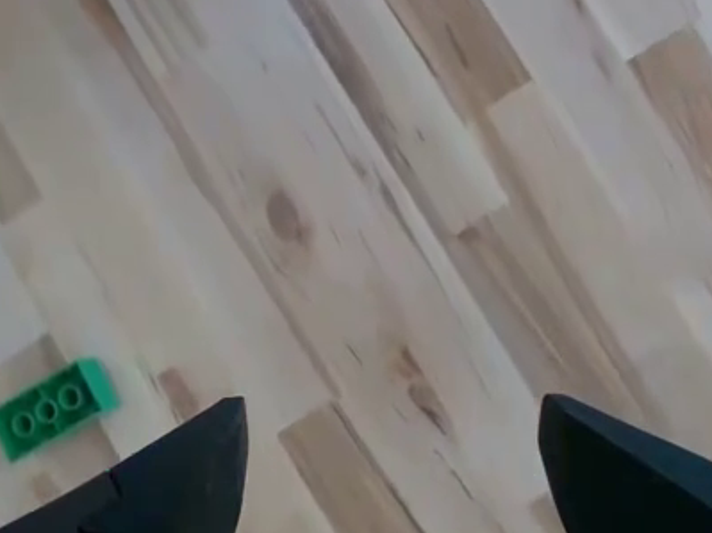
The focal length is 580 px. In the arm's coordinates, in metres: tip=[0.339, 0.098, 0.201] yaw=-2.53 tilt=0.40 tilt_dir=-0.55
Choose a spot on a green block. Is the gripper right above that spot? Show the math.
Green block: at (70, 398)
Spot straight below the gripper: (428, 356)
Error right in the image ≈ -0.195 m
Error up in the image ≈ -0.024 m
Image right, in the arm's axes = (cos(yaw), sin(yaw)) = (cos(-2.53), sin(-2.53)) = (-0.819, -0.574)
Image up, in the arm's axes = (-sin(yaw), cos(yaw)) = (0.574, -0.819)
Move = error right × image right + error up × image up = -0.195 × (-0.819, -0.574) + (-0.024) × (0.574, -0.819) = (0.146, 0.132) m
Goal = tip + move = (0.339, 0.098) + (0.146, 0.132) = (0.485, 0.230) m
Distance to move = √(0.146² + 0.132²) = 0.197 m
Lined up (within 0.02 m)? 0.197 ≥ 0.02, so no
